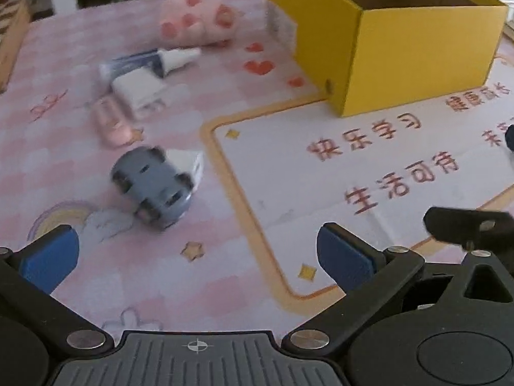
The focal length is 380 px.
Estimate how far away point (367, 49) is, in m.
0.32
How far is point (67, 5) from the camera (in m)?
0.62
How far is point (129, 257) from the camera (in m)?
0.27
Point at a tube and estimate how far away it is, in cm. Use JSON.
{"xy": [155, 62], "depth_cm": 42.1}
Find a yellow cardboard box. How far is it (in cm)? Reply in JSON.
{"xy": [392, 48], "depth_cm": 32.3}
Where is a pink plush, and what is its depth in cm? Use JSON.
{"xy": [201, 20], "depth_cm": 44.9}
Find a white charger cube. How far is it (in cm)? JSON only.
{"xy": [191, 163], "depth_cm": 30.2}
